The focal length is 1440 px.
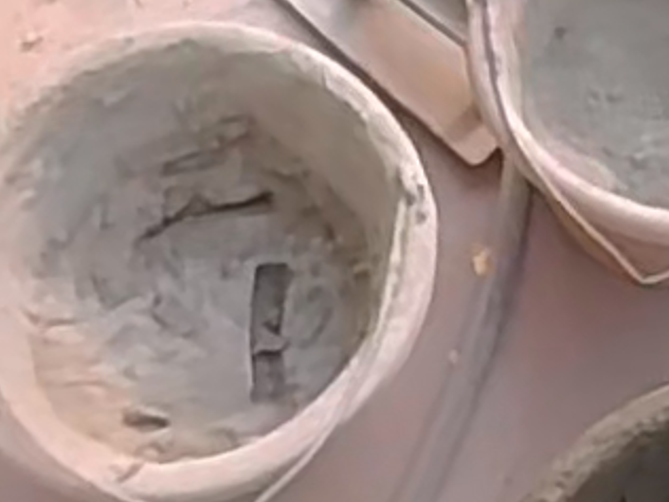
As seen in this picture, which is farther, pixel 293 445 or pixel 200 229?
pixel 200 229

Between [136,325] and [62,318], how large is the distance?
4.2 centimetres

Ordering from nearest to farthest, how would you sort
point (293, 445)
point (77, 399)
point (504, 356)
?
point (293, 445) → point (77, 399) → point (504, 356)

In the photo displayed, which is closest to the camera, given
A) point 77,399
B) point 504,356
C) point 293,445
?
point 293,445

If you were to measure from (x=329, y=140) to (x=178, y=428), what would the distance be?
6.88 inches

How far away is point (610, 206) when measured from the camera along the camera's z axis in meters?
0.709

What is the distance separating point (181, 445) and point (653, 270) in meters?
0.268

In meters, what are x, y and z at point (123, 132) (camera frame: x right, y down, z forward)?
(-0.116, -0.066, 0.811)

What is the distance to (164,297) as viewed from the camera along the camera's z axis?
0.847 meters

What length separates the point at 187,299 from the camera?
84.8cm

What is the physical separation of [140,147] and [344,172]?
0.123 m

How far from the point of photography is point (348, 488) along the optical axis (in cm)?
85.3

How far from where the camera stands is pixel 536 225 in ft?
2.815

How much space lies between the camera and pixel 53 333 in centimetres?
80.7

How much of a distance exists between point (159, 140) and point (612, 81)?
0.266 meters

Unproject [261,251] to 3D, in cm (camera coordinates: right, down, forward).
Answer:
(-4.2, 0.0, 85.4)

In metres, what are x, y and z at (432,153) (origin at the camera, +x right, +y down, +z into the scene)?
(0.061, -0.060, 0.892)

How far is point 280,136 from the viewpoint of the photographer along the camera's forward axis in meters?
0.804

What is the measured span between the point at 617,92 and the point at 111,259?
1.017ft

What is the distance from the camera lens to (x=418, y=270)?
0.714 metres

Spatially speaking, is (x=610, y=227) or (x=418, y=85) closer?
(x=610, y=227)

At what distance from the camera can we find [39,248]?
0.805 m
